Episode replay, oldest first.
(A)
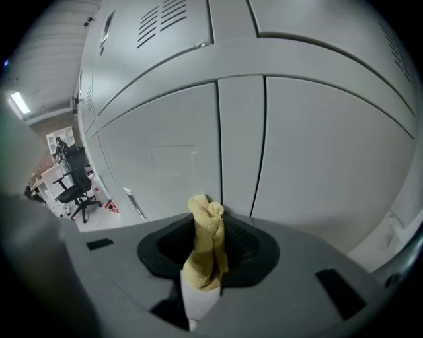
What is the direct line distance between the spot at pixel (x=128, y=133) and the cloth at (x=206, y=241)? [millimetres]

Approx. 159mm.

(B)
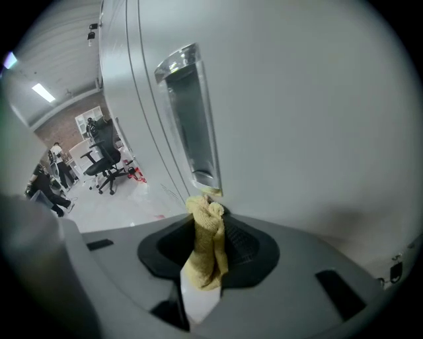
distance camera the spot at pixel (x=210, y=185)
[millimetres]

Approx. 88mm.

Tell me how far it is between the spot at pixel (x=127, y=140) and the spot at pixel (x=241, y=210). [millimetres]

Approx. 320mm.

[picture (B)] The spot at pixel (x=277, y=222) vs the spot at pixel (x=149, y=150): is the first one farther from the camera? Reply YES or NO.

NO.

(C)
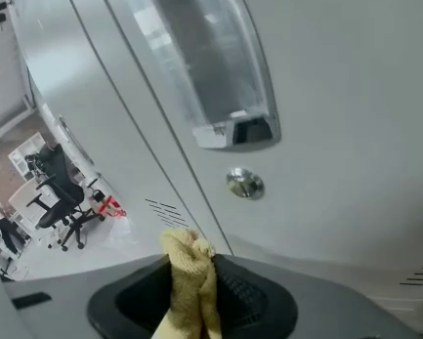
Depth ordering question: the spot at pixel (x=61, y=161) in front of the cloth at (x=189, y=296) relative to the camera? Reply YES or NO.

NO.

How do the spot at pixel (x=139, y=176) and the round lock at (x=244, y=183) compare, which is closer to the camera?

The round lock at (x=244, y=183).

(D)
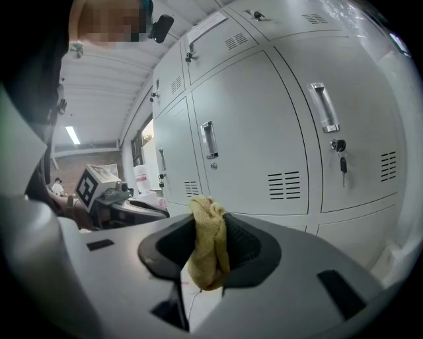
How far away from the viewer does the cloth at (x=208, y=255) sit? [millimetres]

Approx. 85mm.

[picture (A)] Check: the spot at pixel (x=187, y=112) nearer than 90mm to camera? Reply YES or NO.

YES.

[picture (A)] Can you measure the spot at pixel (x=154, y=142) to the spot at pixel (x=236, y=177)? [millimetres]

Approx. 90mm.

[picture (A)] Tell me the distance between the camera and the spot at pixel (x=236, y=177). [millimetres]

Approx. 82mm.

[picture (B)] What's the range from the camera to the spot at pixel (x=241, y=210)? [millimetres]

Approx. 84mm.

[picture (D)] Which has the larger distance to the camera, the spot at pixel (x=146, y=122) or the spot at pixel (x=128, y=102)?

The spot at pixel (x=146, y=122).

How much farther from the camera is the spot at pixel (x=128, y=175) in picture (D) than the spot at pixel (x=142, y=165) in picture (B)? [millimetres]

2898mm.

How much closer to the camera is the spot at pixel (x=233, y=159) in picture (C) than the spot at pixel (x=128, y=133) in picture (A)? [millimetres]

28mm.

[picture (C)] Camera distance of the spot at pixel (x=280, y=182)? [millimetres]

Approx. 73mm.

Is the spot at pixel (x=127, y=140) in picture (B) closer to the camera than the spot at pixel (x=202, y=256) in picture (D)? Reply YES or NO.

NO.

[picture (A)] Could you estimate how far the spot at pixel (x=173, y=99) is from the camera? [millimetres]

Approx. 71mm.

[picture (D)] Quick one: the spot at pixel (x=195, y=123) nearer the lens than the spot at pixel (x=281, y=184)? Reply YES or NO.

NO.

